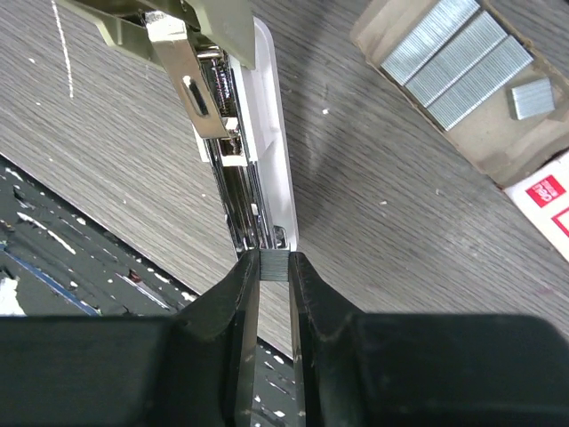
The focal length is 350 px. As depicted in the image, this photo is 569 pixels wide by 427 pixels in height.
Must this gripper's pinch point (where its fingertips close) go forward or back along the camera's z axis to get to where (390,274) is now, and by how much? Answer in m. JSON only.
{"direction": "forward", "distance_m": 0.021}

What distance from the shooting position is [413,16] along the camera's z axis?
0.429ft

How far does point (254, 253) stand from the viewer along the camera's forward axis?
0.14 m

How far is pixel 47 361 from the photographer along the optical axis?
3.2cm

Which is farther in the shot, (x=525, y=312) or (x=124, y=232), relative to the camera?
(x=124, y=232)

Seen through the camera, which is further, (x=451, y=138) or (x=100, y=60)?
(x=100, y=60)

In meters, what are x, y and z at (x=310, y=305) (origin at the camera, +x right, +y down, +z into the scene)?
(0.008, 0.022, 0.087)

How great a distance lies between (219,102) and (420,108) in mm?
82

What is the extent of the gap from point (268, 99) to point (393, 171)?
0.215 feet

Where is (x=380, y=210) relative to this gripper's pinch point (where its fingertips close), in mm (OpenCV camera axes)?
(49, -21, 14)

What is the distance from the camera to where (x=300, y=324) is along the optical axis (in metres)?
0.08

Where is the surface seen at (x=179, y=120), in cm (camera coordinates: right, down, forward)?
(-5.2, -5.0, 17.9)

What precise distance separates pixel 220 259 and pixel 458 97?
0.14 meters

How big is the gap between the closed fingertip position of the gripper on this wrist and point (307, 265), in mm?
27

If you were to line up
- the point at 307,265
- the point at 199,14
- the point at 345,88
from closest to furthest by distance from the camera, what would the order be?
the point at 199,14 < the point at 307,265 < the point at 345,88

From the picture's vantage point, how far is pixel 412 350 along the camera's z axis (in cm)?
3.2

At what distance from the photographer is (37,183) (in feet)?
0.73

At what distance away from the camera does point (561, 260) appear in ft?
0.48

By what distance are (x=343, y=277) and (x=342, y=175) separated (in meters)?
0.05

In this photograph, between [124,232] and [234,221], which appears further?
[124,232]

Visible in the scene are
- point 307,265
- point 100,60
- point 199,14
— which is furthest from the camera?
point 100,60

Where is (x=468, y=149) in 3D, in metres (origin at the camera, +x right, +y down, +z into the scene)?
(0.076, -0.027, 0.140)

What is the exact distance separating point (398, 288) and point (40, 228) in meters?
0.23

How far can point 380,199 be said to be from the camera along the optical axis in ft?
0.53

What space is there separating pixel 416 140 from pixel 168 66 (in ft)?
0.35

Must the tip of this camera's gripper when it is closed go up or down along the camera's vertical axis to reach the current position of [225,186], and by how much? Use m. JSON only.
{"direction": "up", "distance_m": 0.030}

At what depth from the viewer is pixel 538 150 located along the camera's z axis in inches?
5.34
